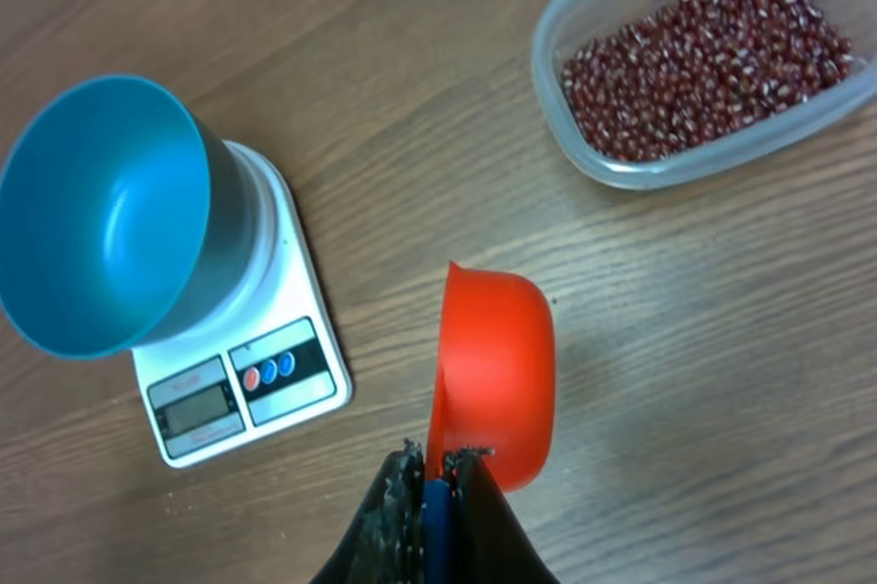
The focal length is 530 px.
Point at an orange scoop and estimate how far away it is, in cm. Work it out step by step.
Location: (497, 361)
Opposite edges: (438, 373), (553, 385)
Apparent size = sqrt((553 - 438)**2 + (385 - 373)**2) = 116 px
Real size ~ 2.9 cm
Depth = focal length * real size / apparent size = 530 * 2.9 / 116 = 13.2 cm
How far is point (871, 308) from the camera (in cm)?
27.6
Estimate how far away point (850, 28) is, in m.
0.257
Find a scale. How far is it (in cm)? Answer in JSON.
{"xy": [248, 374], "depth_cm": 35.7}
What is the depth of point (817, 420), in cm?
27.6
